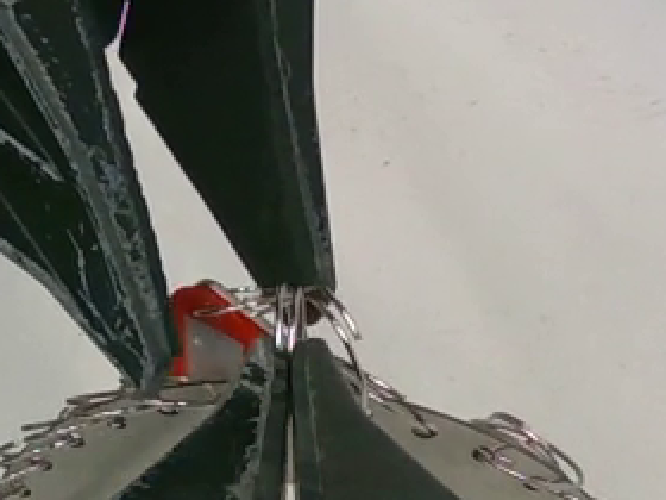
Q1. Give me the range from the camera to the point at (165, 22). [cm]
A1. Approximately 16.8 cm.

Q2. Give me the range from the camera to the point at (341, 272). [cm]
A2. Approximately 46.3 cm.

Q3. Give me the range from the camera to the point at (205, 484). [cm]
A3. Approximately 8.7 cm.

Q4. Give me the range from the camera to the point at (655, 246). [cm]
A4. Approximately 50.4 cm.

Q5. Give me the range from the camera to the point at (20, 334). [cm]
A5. Approximately 41.3 cm.

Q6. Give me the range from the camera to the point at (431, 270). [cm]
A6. Approximately 47.2 cm.

